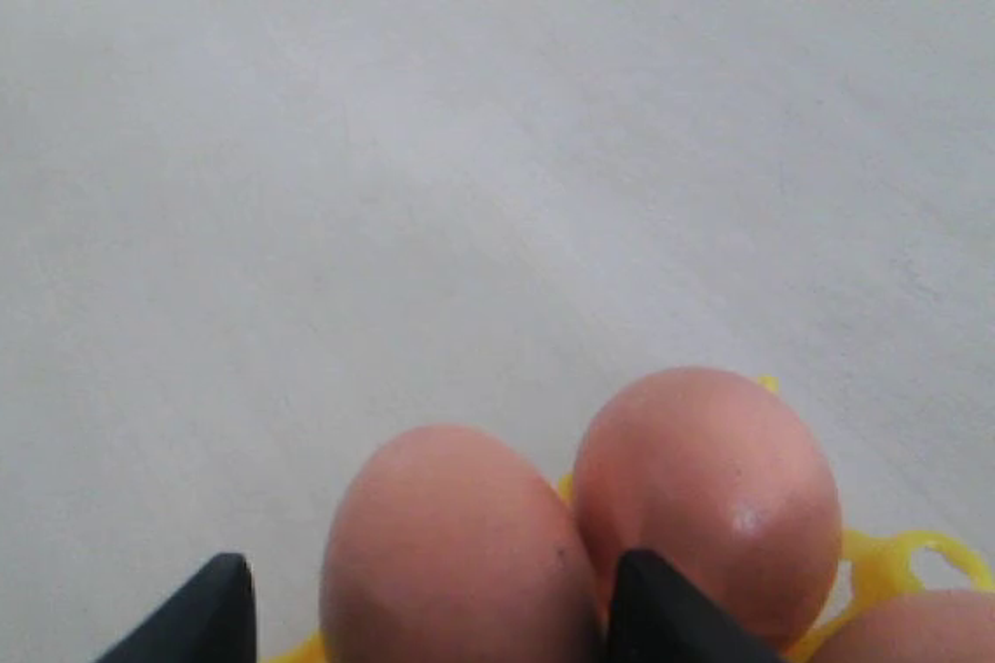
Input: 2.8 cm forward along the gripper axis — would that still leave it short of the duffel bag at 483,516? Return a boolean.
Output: not in this picture
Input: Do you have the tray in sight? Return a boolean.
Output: true
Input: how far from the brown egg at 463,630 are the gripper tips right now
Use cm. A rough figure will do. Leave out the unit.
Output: 2
